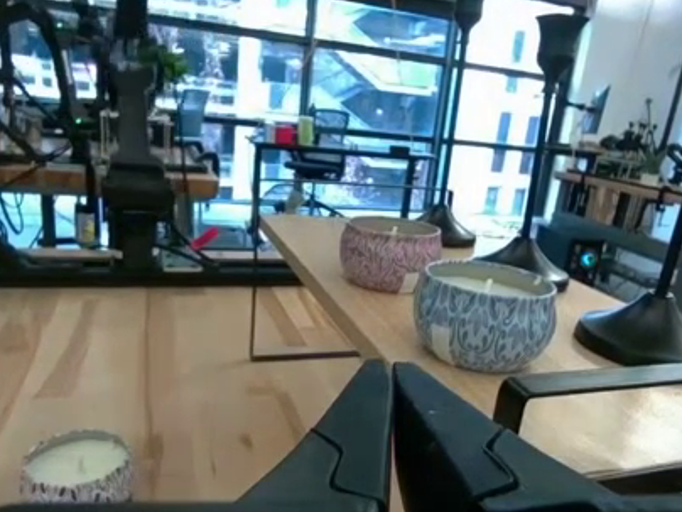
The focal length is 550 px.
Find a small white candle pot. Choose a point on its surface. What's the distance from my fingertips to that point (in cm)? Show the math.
Where the fingertips would meet: at (401, 391), depth ≈ 10.9 cm
Small white candle pot: at (76, 465), depth ≈ 33.1 cm
Forward = object depth - fingertip depth = 33.1 - 10.9 = 22.2 cm
Right of the fingertips ≈ -17.5 cm
Down from the fingertips ≈ 8.3 cm
Distance = sqrt(forward^2 + right^2 + down^2) = sqrt(22.2^2 + (-17.5)^2 + 8.3^2) = 29.5 cm
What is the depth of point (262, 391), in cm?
49.4
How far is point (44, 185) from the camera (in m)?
1.57
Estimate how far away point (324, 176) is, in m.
4.12
